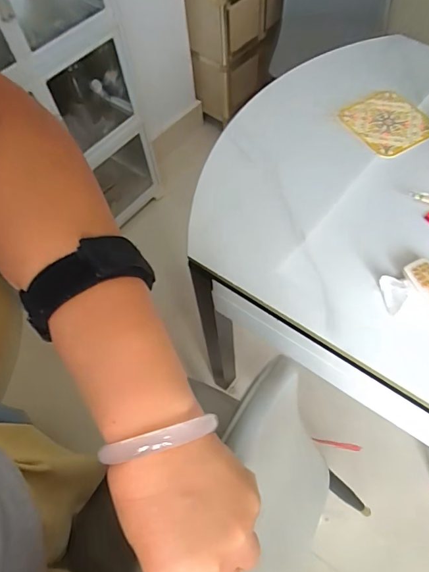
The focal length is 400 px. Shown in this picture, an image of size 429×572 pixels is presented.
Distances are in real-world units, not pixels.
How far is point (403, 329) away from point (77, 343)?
0.475 metres

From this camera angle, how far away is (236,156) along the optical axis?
774 mm

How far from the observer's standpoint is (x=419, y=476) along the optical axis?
111.6 cm

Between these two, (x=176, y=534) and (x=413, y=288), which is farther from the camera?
(x=413, y=288)

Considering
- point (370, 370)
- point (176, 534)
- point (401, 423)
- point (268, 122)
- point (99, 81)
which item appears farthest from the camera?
point (99, 81)

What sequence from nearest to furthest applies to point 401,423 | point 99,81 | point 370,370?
point 370,370 < point 401,423 < point 99,81

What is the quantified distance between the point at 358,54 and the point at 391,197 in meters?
0.410

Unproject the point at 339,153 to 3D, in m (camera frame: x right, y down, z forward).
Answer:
(0.233, -0.241, 0.749)

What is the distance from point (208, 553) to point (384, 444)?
3.990ft

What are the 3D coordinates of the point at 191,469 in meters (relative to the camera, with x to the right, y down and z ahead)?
(-0.012, 0.098, 0.201)

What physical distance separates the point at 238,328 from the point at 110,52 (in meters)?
1.129

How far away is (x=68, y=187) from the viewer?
25.0cm

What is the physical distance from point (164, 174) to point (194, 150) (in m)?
0.180

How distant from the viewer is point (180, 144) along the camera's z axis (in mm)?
1933

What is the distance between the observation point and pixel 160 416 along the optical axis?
20.8cm

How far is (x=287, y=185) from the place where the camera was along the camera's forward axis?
2.475 feet

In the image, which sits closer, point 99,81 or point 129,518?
point 129,518

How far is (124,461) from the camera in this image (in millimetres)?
203

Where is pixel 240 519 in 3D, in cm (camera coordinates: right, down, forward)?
(1.3, 12.4, 19.4)

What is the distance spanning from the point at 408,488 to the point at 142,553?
1245 millimetres

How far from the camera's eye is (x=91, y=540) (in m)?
0.700

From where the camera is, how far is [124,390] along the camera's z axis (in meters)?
0.209

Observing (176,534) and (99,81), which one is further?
(99,81)
